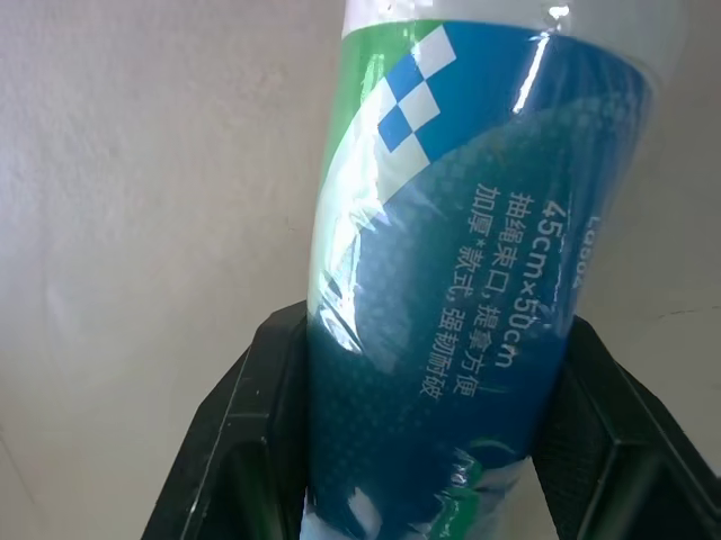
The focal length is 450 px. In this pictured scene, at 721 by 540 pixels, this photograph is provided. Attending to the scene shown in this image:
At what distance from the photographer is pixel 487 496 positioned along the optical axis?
7.3 cm

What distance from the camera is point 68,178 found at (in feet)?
0.40

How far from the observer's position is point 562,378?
0.07 metres

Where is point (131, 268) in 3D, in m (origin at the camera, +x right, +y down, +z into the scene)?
(-0.065, -0.001, 0.125)

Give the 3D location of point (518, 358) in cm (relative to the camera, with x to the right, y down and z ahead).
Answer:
(2.3, 1.3, 6.4)

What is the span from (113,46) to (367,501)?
0.381ft

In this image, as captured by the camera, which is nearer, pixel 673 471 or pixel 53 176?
pixel 673 471

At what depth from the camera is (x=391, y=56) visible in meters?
0.06

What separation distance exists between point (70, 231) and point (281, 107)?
0.255ft

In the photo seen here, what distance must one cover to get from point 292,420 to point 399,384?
0.02m

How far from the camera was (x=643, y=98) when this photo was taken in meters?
0.07

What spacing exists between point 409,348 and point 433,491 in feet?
0.08

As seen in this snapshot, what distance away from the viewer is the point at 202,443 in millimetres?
61

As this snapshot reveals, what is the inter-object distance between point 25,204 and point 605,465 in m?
0.16

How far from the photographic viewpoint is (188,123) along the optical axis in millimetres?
106

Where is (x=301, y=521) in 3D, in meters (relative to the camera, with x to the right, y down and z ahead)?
(-0.010, 0.044, 0.077)

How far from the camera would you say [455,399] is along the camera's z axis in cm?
6.5

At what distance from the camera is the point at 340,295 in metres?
0.07

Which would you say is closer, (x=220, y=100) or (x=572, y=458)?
(x=572, y=458)

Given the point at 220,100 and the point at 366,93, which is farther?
the point at 220,100
